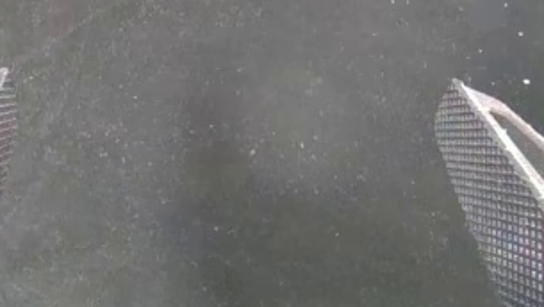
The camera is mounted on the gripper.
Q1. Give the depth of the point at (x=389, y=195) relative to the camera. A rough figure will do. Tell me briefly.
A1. Around 21 cm.

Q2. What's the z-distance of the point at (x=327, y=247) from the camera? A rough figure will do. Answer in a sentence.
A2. That's 20 cm.

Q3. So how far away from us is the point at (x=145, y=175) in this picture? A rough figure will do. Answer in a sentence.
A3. Its depth is about 20 cm.

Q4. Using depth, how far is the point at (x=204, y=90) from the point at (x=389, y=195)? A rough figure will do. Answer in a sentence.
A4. It's about 8 cm.

